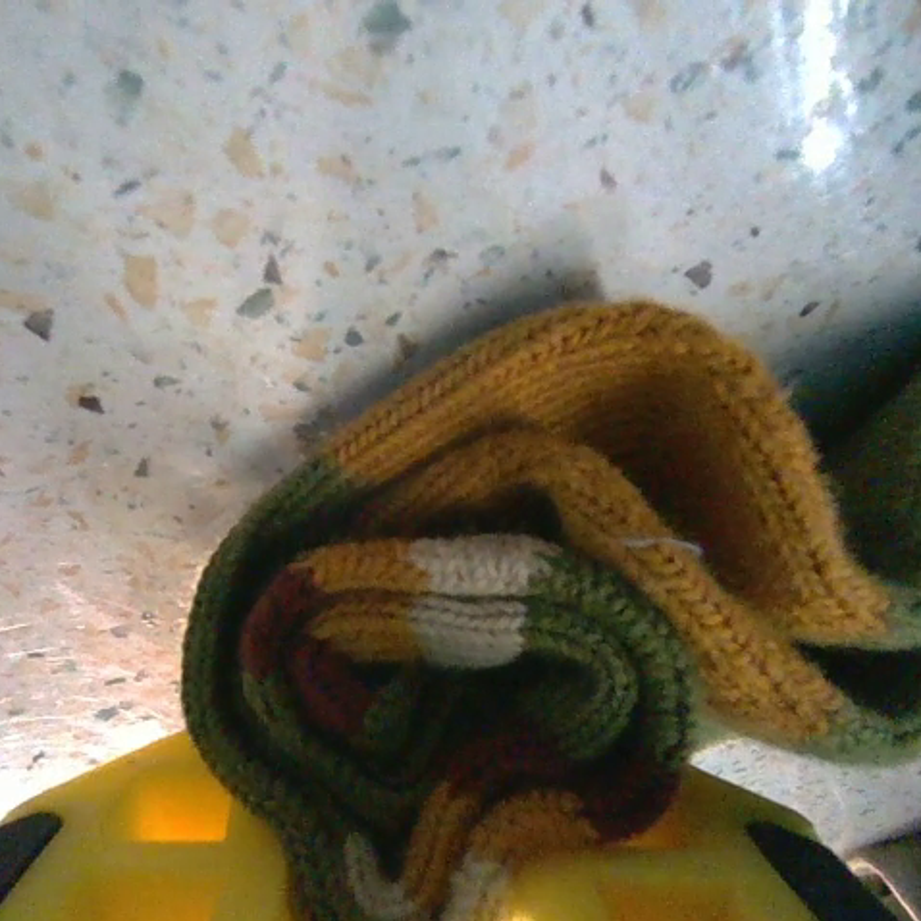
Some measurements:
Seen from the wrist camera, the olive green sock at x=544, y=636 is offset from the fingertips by 1 centimetre right.
